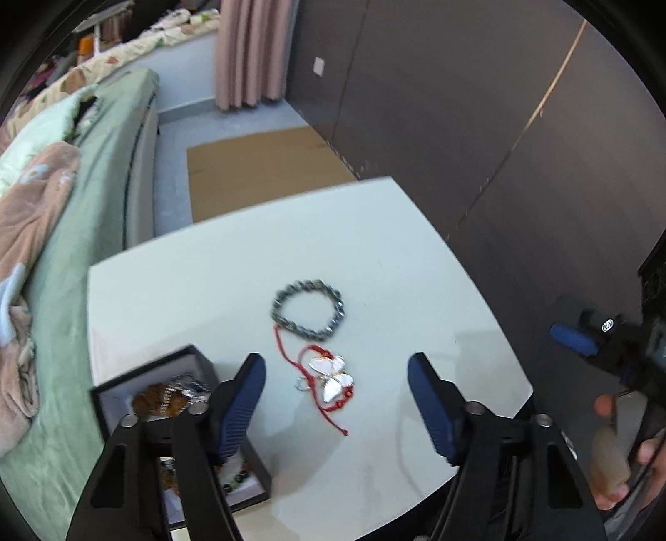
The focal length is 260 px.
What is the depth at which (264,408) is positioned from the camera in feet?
0.64

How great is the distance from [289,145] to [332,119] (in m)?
0.24

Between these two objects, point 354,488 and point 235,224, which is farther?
point 235,224

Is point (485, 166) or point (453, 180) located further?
point (453, 180)

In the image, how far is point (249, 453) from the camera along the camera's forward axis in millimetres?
145

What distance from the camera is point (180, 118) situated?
1.10 meters

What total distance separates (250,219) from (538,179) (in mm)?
583

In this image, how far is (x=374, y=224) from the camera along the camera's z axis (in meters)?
0.31

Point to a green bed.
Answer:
(104, 175)

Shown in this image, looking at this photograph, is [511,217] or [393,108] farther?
[393,108]

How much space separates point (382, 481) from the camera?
0.18m

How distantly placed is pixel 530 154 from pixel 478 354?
48.3 cm

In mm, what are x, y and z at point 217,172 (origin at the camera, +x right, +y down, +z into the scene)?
(-501, -499, 927)

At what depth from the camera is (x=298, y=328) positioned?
22.7 cm

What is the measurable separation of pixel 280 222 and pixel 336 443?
238mm

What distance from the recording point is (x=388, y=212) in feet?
1.05

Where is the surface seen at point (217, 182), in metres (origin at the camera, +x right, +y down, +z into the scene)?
(-0.475, -0.433, 0.899)

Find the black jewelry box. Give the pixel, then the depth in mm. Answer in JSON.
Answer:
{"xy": [124, 389], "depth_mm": 137}

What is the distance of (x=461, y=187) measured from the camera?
60.3 cm

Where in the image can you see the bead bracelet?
(308, 308)

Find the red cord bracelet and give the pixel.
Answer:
(327, 382)
